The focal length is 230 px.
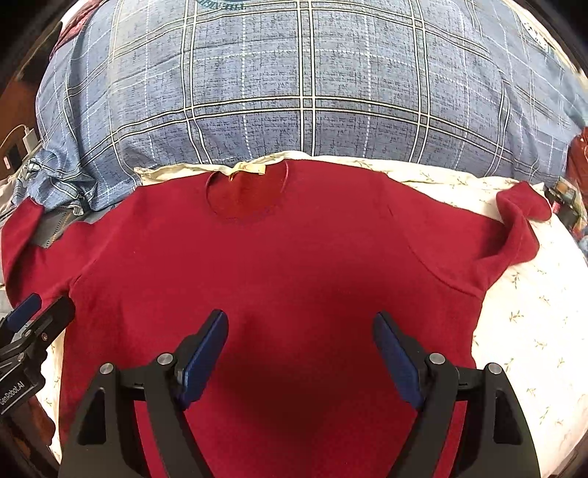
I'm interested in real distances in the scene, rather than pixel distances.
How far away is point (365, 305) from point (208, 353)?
0.10m

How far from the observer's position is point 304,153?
0.895 feet

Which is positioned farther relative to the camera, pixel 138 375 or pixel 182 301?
pixel 182 301

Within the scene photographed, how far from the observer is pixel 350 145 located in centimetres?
27.4

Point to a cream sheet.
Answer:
[522,315]

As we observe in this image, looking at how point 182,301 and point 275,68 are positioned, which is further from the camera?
point 275,68

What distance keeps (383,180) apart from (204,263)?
202 mm

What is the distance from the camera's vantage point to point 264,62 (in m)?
0.21

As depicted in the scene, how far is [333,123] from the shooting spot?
0.25m

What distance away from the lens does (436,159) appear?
274 mm

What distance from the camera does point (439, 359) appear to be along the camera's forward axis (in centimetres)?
6.8

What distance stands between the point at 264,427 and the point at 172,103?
361 mm

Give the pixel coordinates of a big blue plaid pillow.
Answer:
[294, 92]

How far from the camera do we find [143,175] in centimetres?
27.6

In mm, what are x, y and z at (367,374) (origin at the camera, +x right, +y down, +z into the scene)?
(41, 74, 117)

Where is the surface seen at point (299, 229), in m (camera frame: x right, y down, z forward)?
(0.001, -0.019, 0.194)

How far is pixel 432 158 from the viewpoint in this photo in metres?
0.27

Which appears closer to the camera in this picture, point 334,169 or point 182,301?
point 182,301

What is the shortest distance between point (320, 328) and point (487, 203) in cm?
28.0
